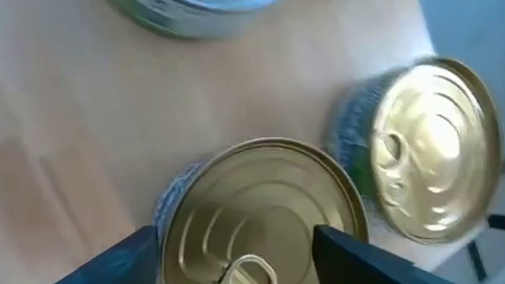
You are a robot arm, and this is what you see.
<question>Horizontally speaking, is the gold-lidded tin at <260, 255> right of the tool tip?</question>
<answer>yes</answer>
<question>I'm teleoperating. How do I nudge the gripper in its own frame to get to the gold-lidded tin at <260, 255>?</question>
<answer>right: 1.3 cm, down: 3.2 cm, forward: 4.0 cm</answer>
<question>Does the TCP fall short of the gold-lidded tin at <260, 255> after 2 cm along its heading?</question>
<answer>yes</answer>
